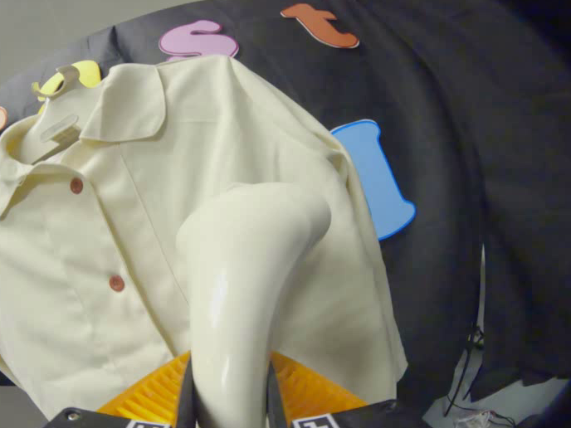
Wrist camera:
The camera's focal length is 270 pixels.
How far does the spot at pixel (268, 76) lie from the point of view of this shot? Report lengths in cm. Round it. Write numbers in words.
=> Sixty-two centimetres.
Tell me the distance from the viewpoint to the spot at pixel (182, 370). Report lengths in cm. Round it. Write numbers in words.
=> Ten centimetres.
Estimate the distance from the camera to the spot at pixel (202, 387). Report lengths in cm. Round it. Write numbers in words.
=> Nine centimetres.
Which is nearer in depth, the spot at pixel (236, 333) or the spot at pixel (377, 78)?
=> The spot at pixel (236, 333).
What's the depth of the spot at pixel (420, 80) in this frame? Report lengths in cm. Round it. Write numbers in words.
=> Sixty-two centimetres.
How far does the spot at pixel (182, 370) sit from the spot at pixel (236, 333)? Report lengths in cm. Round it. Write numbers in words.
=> Four centimetres.
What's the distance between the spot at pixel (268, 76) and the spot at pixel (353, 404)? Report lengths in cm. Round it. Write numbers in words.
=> Seventy-three centimetres.
